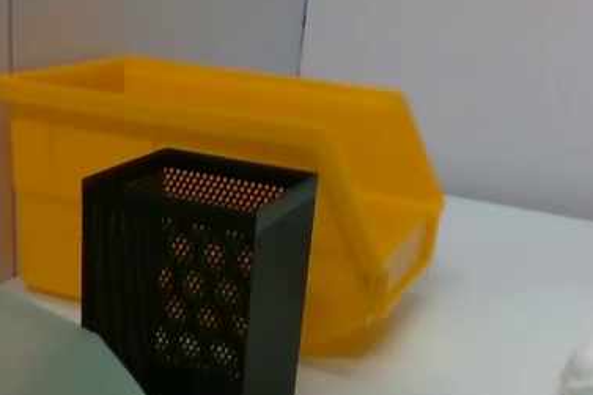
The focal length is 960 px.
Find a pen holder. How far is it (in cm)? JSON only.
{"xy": [195, 239], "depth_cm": 34.7}
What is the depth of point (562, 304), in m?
0.590
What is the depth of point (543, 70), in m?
0.790
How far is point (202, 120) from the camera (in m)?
0.453
